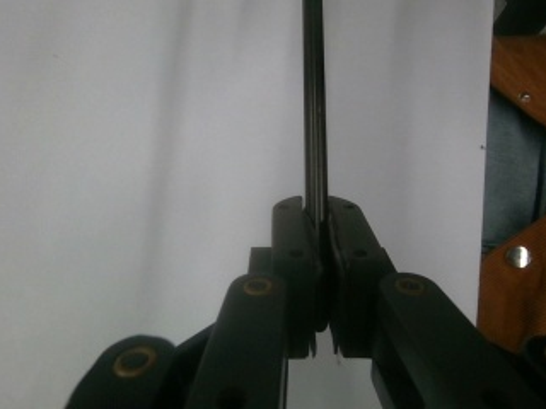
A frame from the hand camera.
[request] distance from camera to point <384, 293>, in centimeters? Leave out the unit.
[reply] 6.9
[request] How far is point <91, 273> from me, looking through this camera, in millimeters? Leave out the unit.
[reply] 156
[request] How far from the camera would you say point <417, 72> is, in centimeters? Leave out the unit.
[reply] 20.1
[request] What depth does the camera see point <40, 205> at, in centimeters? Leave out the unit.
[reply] 15.9
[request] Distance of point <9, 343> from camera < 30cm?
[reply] yes
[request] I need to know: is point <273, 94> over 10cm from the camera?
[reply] yes
